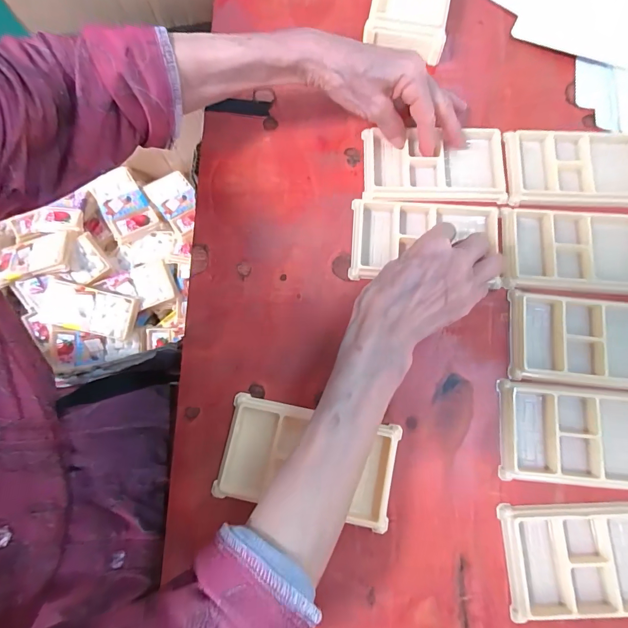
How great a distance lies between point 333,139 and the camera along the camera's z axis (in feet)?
1.236

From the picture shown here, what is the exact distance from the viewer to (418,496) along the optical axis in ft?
0.951

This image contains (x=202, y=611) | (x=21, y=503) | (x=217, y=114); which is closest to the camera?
(x=202, y=611)

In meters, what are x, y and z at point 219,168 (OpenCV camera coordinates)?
(-0.091, -0.142, 0.368)

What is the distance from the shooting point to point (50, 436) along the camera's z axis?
0.261 metres

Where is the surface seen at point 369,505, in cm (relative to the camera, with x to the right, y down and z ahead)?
(4.3, 14.7, 27.7)

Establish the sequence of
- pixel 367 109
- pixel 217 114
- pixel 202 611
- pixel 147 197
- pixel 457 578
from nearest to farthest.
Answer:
1. pixel 202 611
2. pixel 457 578
3. pixel 367 109
4. pixel 217 114
5. pixel 147 197

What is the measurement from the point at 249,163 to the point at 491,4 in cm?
33.0

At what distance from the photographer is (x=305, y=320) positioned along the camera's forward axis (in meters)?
0.333

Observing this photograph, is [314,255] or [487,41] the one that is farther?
[487,41]

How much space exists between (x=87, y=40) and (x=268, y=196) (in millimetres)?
168

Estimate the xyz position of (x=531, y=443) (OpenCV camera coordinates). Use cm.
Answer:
(18.1, 10.7, 29.6)

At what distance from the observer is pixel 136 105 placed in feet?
0.982

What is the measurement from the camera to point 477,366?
0.316 m

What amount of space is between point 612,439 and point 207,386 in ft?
1.131

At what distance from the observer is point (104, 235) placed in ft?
2.193

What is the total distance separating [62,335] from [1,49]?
17.75 inches

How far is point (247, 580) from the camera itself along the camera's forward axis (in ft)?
0.591

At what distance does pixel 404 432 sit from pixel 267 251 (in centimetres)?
20.2

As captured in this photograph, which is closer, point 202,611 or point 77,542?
point 202,611

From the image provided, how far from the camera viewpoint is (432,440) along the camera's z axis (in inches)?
11.84

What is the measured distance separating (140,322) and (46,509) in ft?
1.405

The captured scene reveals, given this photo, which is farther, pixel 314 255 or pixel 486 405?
pixel 314 255
